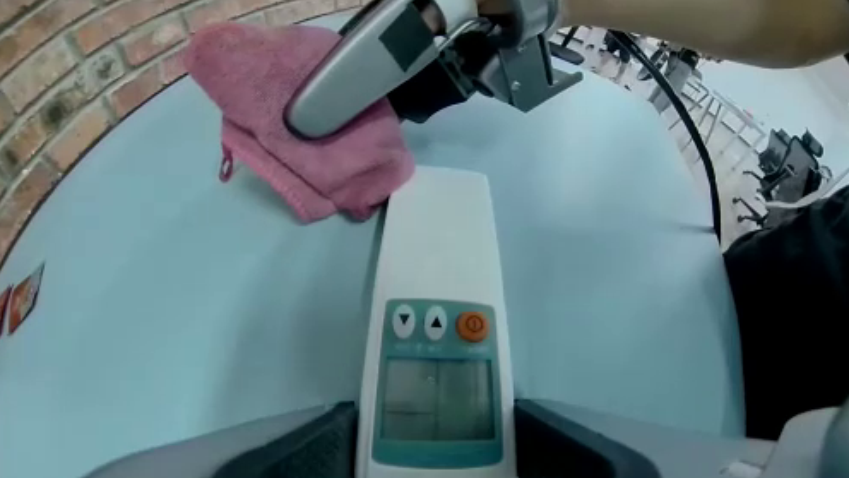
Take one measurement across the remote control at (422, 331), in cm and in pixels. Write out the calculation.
Actual span ≈ 5.5 cm
Edges: (367, 331), (507, 331)
Span in pixels = 507 − 367 = 140 px
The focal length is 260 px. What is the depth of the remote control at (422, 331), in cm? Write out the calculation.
Depth = focal length × actual span ÷ span in pixels = 260 × 5.5 ÷ 140 = 10.2 cm
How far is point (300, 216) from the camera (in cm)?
14.5
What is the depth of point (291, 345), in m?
0.110
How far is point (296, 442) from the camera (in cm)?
5.4
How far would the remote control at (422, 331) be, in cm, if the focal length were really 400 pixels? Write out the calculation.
Depth = focal length × actual span ÷ span in pixels = 400 × 5.5 ÷ 140 = 15.7 cm
